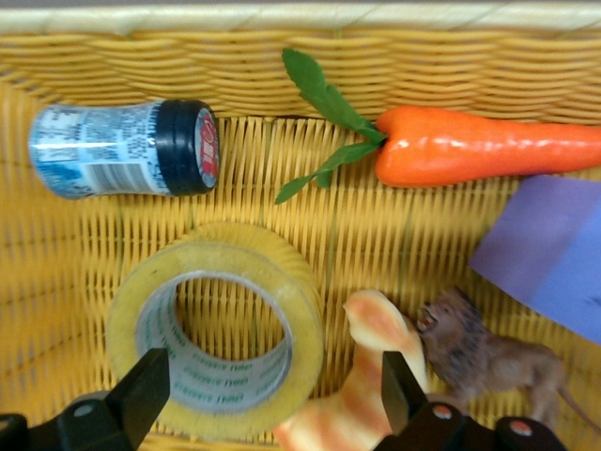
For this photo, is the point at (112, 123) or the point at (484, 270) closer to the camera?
The point at (112, 123)

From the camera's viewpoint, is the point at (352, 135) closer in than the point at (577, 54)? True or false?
False

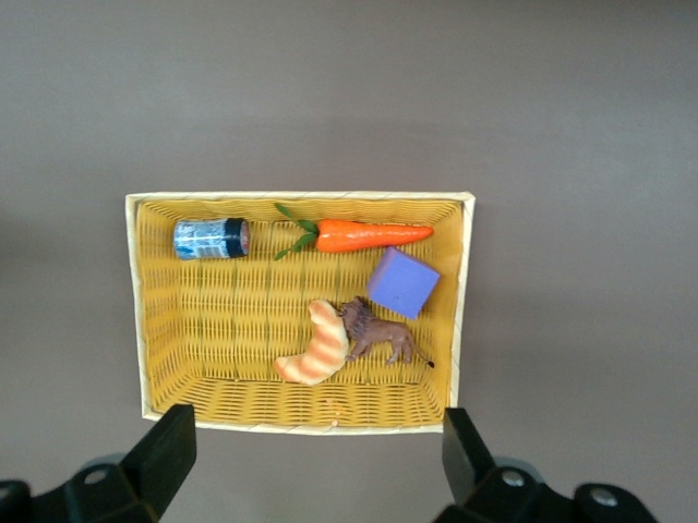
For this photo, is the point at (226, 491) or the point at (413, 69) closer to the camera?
The point at (413, 69)

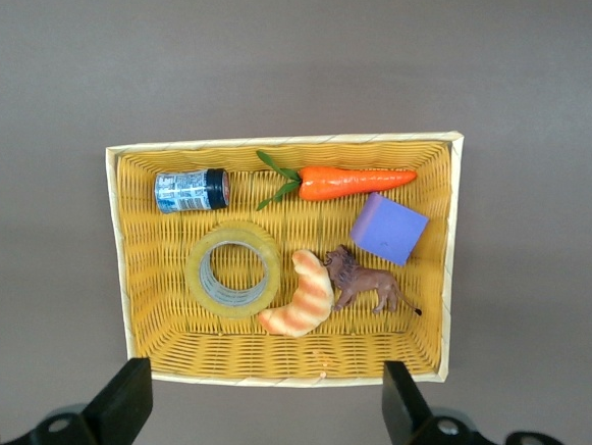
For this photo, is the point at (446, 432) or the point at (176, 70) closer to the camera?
The point at (446, 432)

